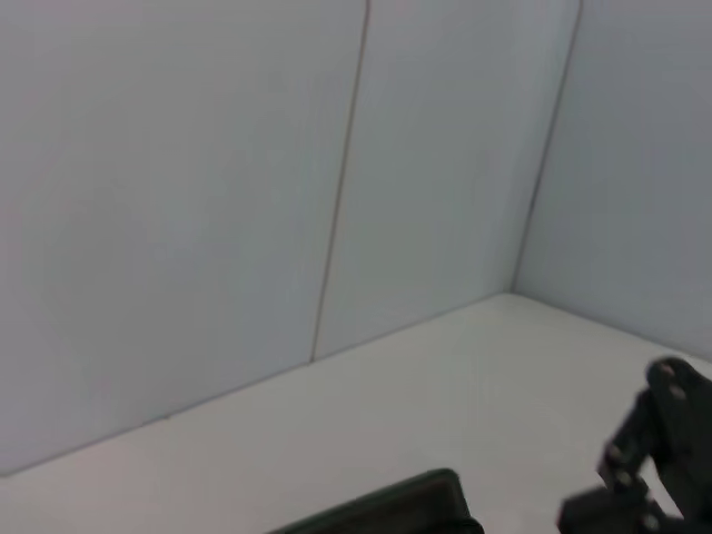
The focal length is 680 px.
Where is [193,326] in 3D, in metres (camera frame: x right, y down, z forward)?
(-0.097, 0.035, 0.422)

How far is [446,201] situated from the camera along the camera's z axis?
64.4 cm

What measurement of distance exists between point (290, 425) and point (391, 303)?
202mm

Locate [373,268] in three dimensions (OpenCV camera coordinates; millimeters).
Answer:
(21, -1, 574)

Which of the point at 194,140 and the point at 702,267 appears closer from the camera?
the point at 194,140

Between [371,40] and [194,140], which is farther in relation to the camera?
[371,40]

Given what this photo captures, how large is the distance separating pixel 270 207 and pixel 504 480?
231mm

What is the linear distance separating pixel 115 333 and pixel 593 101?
59.7 centimetres

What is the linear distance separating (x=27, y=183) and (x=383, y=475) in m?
0.26

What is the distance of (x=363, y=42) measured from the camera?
471 mm

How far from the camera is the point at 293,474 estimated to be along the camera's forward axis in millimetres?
396

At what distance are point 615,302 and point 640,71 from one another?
0.827ft

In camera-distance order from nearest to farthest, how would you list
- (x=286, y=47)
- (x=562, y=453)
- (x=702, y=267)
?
(x=286, y=47), (x=562, y=453), (x=702, y=267)

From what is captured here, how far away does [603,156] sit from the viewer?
76.0cm

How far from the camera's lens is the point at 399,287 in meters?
0.62

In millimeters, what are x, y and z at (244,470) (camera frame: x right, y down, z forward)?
(-60, 115, 392)

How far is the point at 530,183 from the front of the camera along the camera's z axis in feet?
2.62

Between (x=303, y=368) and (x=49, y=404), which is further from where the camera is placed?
(x=303, y=368)

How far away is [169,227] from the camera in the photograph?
38.2 cm

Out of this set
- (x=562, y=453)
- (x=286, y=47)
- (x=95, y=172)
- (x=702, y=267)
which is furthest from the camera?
(x=702, y=267)

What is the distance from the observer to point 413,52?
0.53m

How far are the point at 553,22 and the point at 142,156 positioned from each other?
52.1 centimetres

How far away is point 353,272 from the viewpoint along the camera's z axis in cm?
55.0
